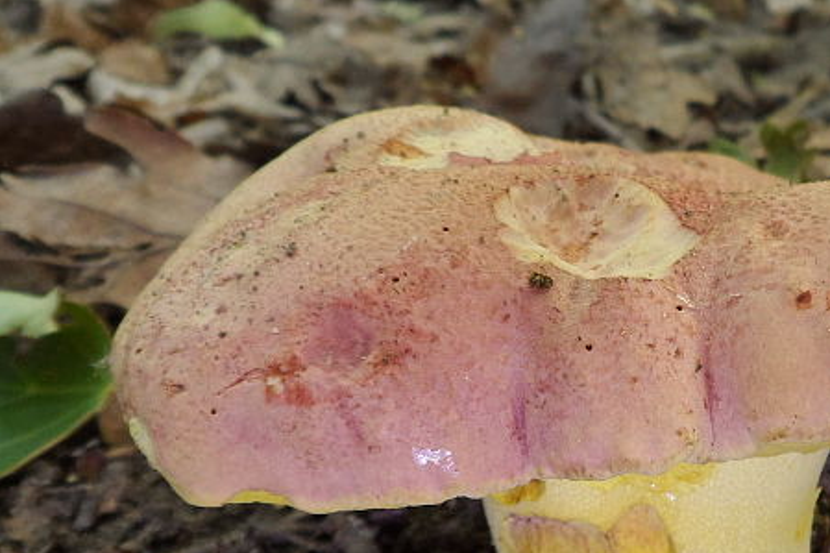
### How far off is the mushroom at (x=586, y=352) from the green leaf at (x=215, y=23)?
23.7 centimetres.

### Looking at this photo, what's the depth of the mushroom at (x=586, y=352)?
13.0 centimetres.

